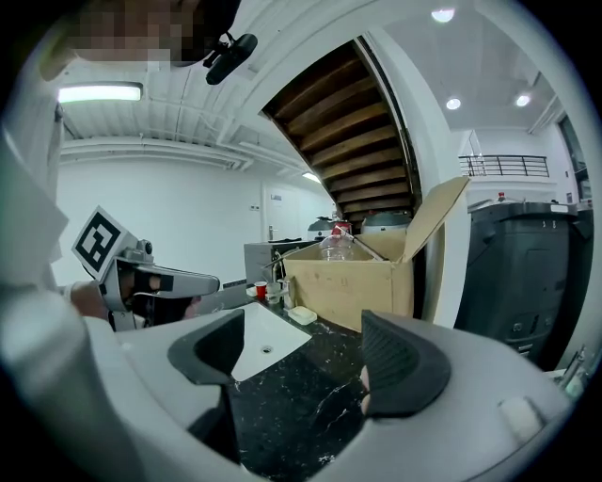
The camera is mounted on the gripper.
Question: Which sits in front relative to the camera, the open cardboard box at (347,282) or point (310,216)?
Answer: the open cardboard box at (347,282)

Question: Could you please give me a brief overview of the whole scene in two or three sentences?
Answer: This is a wide-angle view of an indoor space with white walls, seen past a gripper with two dark fingers. A black, white-flecked countertop with a white sink holds an open cardboard box and some small items. Behind it are the underside of a wooden staircase and, to the right, large dark bins.

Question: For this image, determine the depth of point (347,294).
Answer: 18.1 inches

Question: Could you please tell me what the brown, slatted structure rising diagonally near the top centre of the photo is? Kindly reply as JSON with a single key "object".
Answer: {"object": "staircase seen from below"}

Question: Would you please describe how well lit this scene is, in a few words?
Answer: Brightly lit by ceiling lights.

